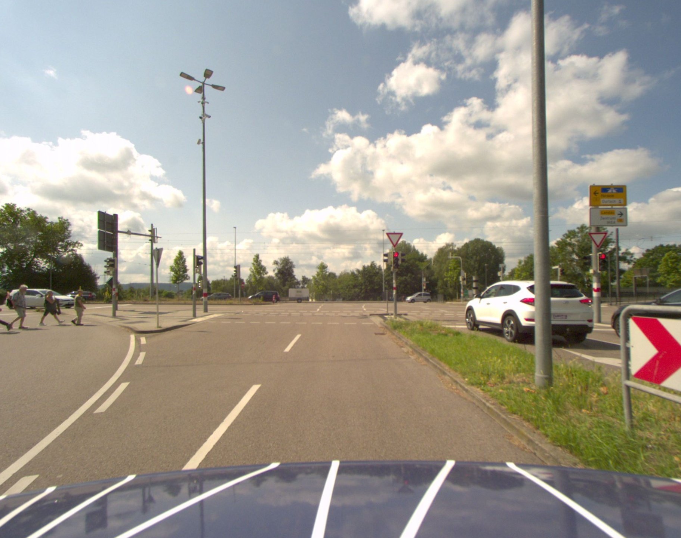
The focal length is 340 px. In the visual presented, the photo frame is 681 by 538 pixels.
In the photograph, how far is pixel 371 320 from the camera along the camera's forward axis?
43.0 ft

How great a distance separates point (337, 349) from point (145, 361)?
4.69 meters

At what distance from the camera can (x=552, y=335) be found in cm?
908

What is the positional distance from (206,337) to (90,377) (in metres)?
5.10

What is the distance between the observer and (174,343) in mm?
10151

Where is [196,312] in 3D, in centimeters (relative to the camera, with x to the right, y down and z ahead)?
(-917, 279, 2123)

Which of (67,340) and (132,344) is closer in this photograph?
(132,344)

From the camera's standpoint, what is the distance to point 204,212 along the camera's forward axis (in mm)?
20767

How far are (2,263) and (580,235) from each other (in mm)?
102169

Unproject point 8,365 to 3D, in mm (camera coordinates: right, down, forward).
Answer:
(-7528, 2180, 7453)

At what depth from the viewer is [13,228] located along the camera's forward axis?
49.3 metres

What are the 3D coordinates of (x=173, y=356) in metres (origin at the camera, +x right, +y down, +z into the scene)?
(-4.13, 2.19, 8.22)

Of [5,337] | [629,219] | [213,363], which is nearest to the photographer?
[213,363]

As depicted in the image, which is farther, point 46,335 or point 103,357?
point 46,335

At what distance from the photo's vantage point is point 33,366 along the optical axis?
736 cm

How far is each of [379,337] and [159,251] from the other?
8914 millimetres

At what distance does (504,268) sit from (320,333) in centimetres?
2455

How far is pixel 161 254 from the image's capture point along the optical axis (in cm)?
1264

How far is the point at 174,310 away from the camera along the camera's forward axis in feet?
76.9

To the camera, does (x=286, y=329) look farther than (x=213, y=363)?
Yes

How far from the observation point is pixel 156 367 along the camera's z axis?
7.21 m

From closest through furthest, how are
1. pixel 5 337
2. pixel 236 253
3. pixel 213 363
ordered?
pixel 213 363
pixel 5 337
pixel 236 253

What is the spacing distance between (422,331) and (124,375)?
6.35 m
